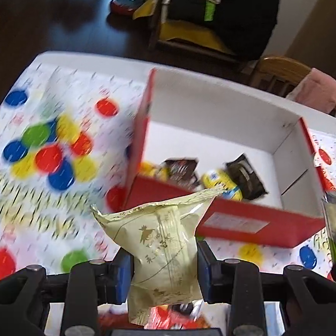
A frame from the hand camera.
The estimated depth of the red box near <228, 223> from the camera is 353 mm.
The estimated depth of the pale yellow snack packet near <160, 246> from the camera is 131 mm.
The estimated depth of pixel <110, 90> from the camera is 520 mm.
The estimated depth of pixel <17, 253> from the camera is 297 mm.
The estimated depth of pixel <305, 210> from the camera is 409 mm.
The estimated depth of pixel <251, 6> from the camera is 1707 mm.
